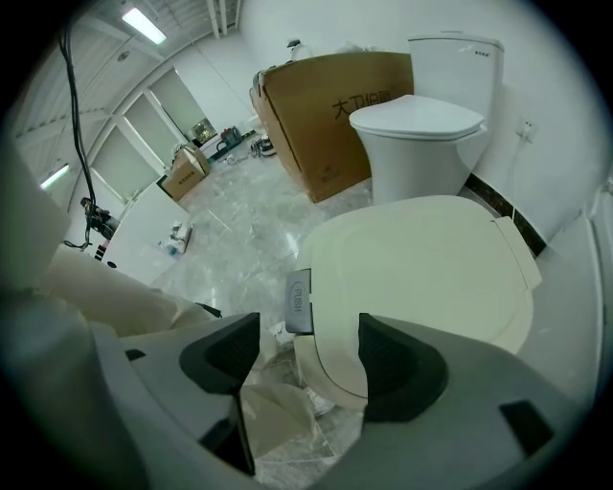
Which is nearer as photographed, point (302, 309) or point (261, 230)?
point (302, 309)

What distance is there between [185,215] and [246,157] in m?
1.090

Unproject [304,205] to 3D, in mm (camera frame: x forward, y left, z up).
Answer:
(803, 25, 220)

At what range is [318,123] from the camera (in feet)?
1.568

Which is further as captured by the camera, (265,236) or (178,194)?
(178,194)

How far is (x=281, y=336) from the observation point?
1.584 feet

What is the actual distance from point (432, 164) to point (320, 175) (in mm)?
476

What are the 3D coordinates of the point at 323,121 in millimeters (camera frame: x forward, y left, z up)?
(474, -59, 492)

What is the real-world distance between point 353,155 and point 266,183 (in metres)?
0.714

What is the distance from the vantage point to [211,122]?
82.01 inches

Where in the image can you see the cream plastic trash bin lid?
[421, 268]

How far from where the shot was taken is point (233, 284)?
2.138ft

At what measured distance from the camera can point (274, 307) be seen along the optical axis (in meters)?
0.541

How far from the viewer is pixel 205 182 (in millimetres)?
1738

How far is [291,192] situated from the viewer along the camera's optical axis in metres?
0.903

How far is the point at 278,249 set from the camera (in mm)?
687

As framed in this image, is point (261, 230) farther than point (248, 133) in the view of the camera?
No

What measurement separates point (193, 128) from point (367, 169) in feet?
12.280
